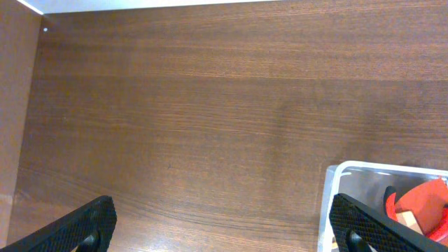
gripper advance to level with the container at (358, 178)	215 millimetres
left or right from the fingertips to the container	right
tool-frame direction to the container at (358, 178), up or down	down
